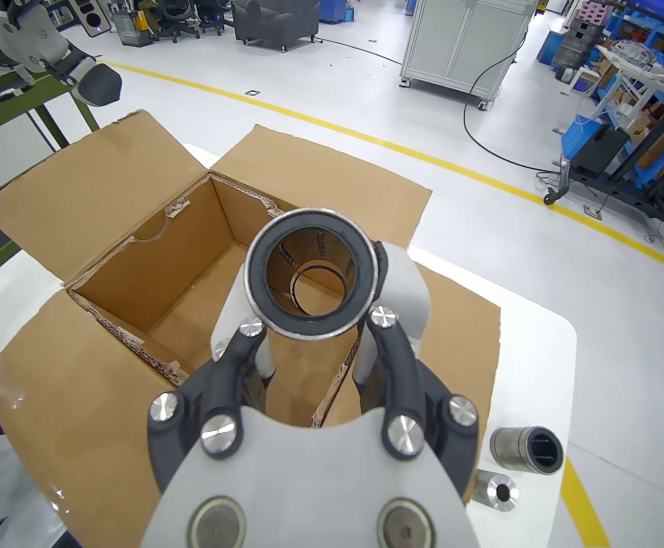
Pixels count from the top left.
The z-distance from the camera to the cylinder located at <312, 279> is 17.4 inches.
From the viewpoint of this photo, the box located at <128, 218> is 11.6 inches away.
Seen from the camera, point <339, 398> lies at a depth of 8.1 inches.
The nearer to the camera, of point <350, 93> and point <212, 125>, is point <212, 125>.
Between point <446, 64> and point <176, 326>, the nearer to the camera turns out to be point <176, 326>.
